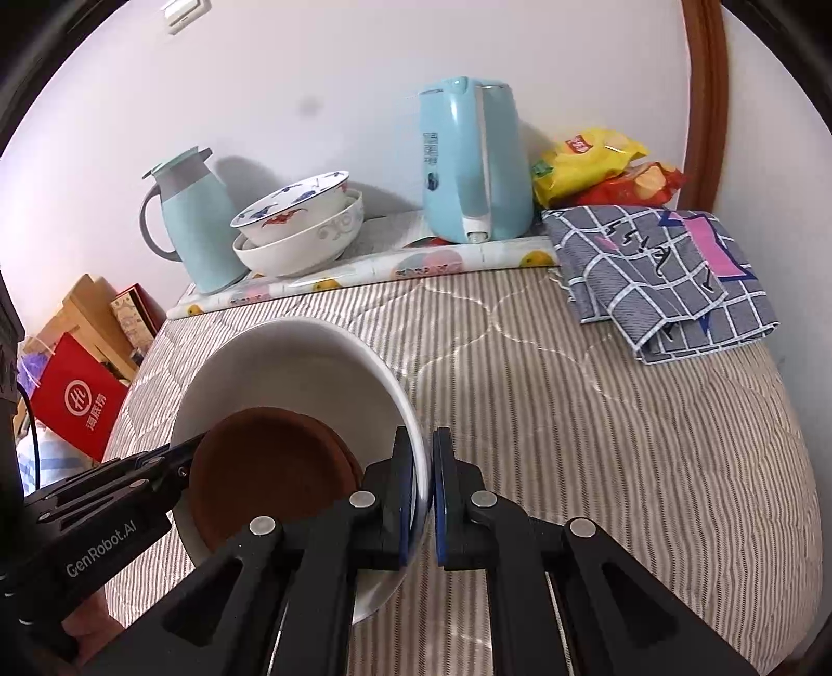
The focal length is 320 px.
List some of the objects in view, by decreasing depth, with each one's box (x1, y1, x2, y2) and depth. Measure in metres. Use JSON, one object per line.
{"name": "light blue thermos jug", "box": [139, 147, 248, 294], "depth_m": 0.357}
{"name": "yellow snack bag", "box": [532, 128, 649, 207], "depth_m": 0.316}
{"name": "light blue electric kettle", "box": [420, 77, 533, 243], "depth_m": 0.275}
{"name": "red snack bag", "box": [573, 162, 686, 208], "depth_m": 0.262}
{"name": "gray plaid cloth", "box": [543, 206, 778, 363], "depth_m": 0.250}
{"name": "brown bowl", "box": [189, 407, 361, 552], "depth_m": 0.113}

